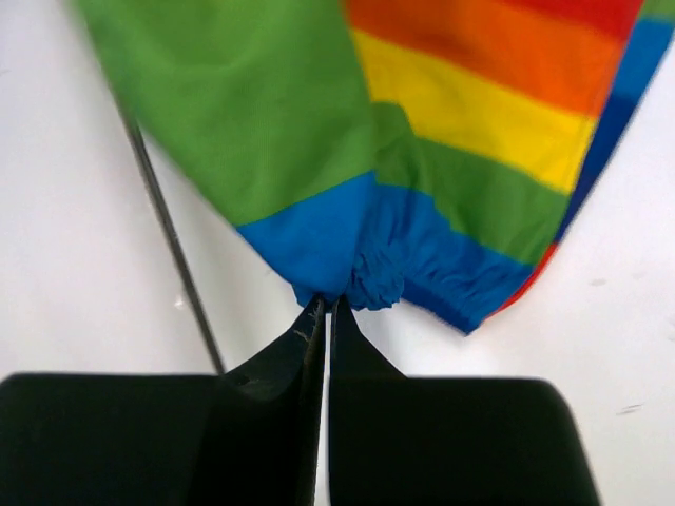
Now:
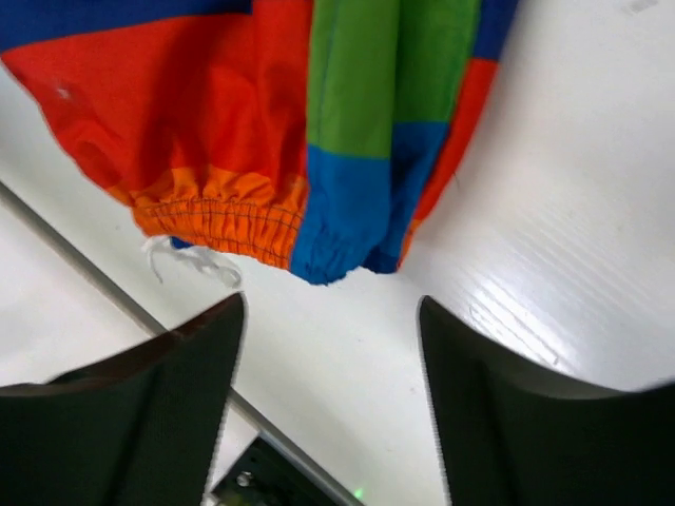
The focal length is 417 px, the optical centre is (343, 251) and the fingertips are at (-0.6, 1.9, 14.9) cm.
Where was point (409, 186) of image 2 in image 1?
[498, 290]
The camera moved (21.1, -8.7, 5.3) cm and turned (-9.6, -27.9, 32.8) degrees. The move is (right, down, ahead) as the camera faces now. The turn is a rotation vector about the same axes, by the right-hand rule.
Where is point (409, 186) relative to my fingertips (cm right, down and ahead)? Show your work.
Match in image 1: (498, 290)
Lens distortion: small
Without the rotation = (498, 290) rotated by (9.6, 27.9, -32.8) degrees = (774, 20)
Parallax in x = 774 - 409 = 365 px
Pixels from centre = 774 - 343 = 431 px
Depth = (focal length · move right - pixels from centre · move ahead) / parallax = (417 · 21.1 - 431 · 5.3) / 365 = (8798.7 - 2284.3) / 365 = 6514.4 / 365 = 17.8 cm
Right of the camera = (x - centre x) · depth / focal length = (409 - 343) · 17.8 / 417 = 2.8 cm
Down from the camera = (y - centre y) · depth / focal length = (186 - 251) · 17.8 / 417 = -2.8 cm
From the fingertips = (right, down, depth) - fingertips = (2.8, -2.8, 17.8) - (-0.6, 1.9, 14.9) = (3.4, -4.7, 2.9) cm
If I closed now, would that point be between the fingertips? no
